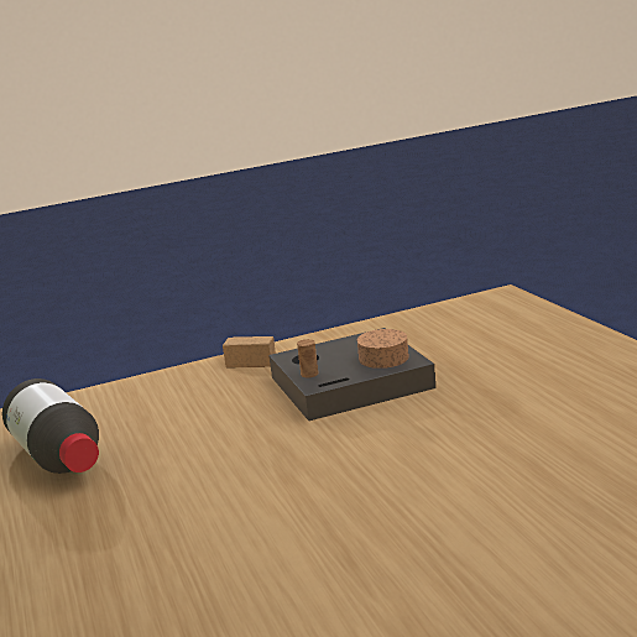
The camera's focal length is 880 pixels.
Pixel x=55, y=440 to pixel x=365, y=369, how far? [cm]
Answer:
29 centimetres
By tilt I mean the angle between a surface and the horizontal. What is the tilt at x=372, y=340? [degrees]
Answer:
1 deg
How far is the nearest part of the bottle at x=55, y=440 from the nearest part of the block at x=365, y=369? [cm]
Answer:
19 centimetres
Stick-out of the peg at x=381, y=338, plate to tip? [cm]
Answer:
2 centimetres
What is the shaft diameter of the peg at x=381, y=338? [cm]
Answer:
5 centimetres
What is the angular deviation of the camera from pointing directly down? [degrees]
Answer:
70 deg
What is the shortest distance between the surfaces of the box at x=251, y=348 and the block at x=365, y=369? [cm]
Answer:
3 centimetres
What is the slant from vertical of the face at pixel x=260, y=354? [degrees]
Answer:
0 deg
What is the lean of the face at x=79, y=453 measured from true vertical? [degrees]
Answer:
0 deg
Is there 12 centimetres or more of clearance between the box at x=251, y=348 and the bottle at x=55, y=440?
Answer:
Yes
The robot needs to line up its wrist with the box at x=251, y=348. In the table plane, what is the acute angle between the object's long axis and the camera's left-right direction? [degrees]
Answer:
10 deg
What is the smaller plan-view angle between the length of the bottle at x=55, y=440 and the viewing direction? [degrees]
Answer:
34 deg
